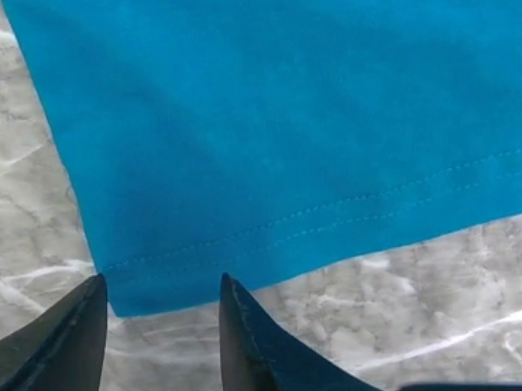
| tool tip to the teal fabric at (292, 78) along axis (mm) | 28 |
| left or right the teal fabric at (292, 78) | right |
